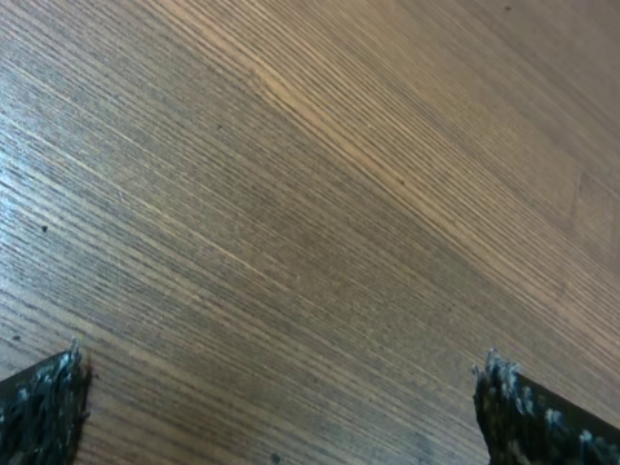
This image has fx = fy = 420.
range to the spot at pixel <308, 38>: 16.9 cm.
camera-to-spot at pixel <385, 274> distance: 15.0 cm.
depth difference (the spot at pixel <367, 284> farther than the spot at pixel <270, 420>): 2.9 cm.
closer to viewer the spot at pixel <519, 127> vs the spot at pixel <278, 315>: The spot at pixel <278, 315>.
